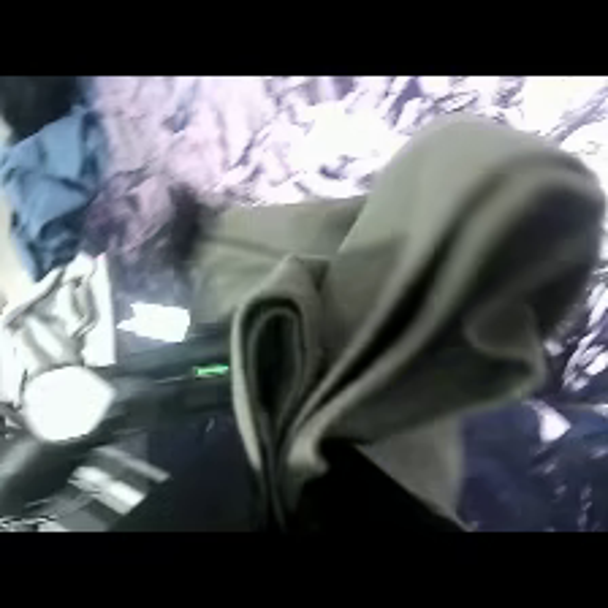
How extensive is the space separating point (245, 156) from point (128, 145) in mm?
231

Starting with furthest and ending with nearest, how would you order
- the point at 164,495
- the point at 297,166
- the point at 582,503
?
the point at 297,166 → the point at 582,503 → the point at 164,495

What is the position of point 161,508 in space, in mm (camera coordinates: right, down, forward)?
(-17, 29, 105)

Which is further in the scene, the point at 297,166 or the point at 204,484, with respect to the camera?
the point at 297,166

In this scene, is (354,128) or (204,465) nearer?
(204,465)

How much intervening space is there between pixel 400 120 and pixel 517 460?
0.863 feet

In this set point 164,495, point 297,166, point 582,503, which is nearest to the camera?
point 164,495

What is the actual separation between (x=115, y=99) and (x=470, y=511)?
645 millimetres

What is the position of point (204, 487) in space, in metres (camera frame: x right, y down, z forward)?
(-0.011, 0.028, 0.118)

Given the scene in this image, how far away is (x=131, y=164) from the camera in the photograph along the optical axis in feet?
2.532

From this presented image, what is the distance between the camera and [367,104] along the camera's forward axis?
19.57 inches

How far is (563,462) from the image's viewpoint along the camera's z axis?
1.311 feet

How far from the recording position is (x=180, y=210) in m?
0.695

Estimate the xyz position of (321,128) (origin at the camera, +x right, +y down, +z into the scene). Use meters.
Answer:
(0.049, -0.180, 0.536)

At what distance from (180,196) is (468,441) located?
1.362 ft

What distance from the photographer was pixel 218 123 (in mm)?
640

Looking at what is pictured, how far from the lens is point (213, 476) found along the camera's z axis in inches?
4.78

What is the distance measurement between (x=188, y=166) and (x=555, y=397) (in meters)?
0.453

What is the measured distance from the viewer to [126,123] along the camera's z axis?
778 mm

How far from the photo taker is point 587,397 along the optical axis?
1.263 feet

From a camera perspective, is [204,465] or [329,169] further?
[329,169]

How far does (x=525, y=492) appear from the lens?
0.420m

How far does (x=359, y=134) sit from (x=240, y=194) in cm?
15.6
